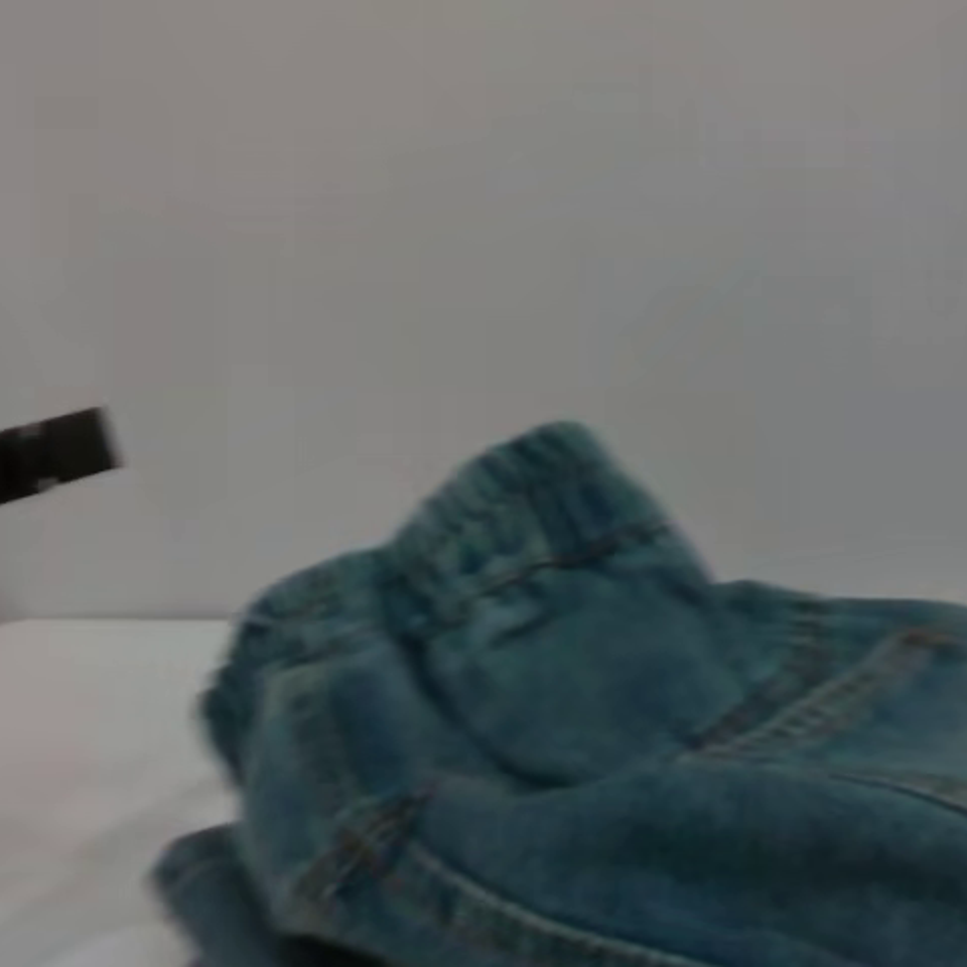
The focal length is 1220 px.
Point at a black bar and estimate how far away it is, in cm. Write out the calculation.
Location: (41, 460)
Opposite edges: (26, 426), (45, 490)
Size in the image = sqrt((45 - 26)^2 + (490 - 426)^2) = 67 px
True size: about 1.7 cm
Depth = focal length * true size / size in the image = 1220 * 1.7 / 67 = 31.0 cm
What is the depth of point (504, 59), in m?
0.451
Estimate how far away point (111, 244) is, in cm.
58.8
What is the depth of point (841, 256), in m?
0.415
